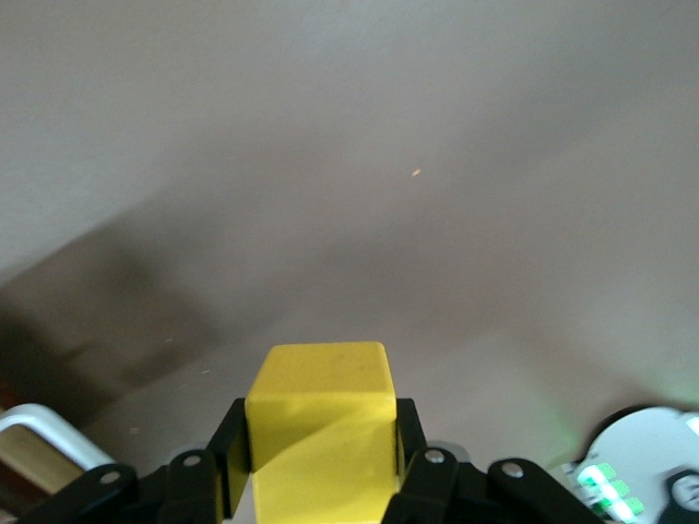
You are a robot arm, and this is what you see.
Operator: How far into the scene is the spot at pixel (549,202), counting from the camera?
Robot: 43.5 centimeters
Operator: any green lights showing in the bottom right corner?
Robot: yes
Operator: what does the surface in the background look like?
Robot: plain, smooth grey surface
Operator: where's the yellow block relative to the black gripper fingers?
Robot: between them
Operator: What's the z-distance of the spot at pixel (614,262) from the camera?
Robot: 47.5 centimeters
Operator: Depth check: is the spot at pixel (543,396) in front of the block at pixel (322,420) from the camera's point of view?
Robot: no
